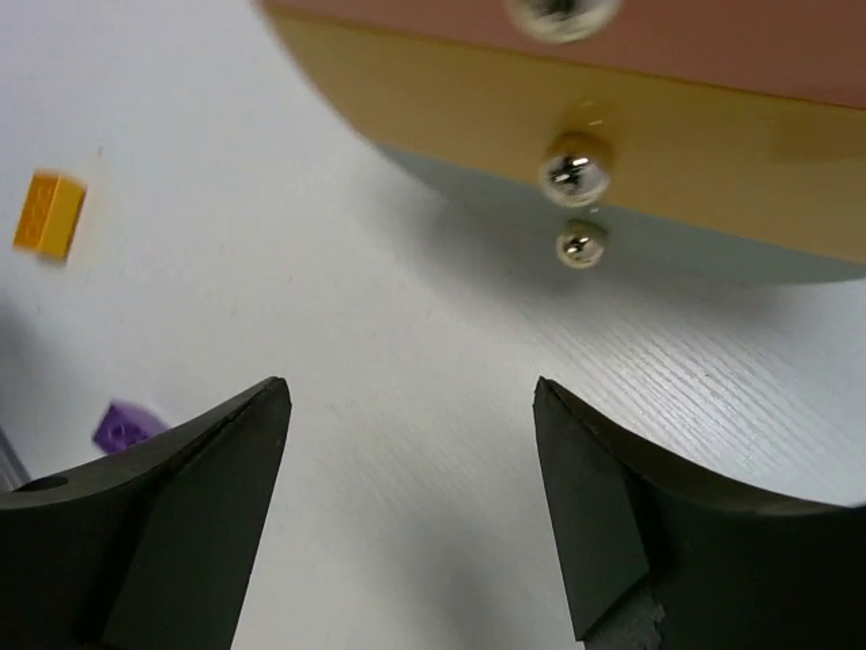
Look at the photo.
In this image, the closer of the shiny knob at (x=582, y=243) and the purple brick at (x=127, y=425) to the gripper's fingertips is the shiny knob.
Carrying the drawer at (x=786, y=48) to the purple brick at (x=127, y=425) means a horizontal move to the left in the frame.
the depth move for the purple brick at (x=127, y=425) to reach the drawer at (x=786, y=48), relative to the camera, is closer
